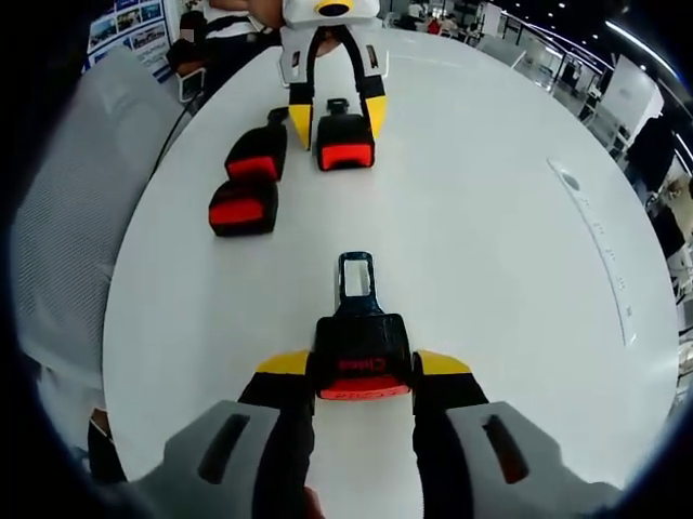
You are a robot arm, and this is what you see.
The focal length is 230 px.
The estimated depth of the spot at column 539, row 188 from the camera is 227 millimetres.
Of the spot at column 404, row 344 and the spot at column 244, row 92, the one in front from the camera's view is the spot at column 404, row 344.
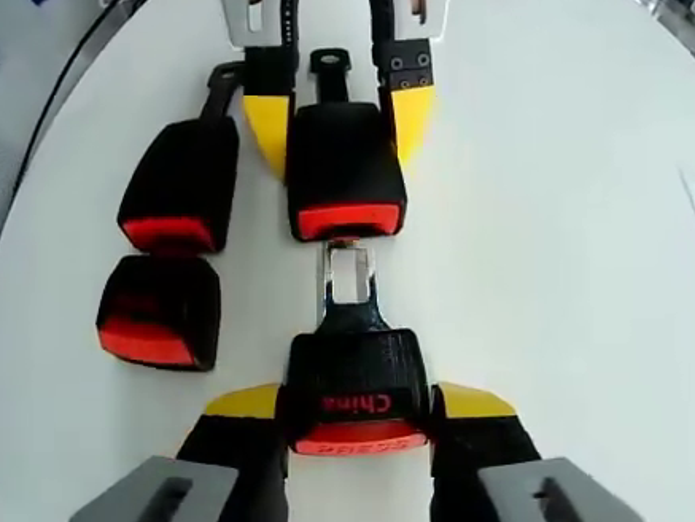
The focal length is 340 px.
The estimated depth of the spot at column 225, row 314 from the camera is 145 millimetres.
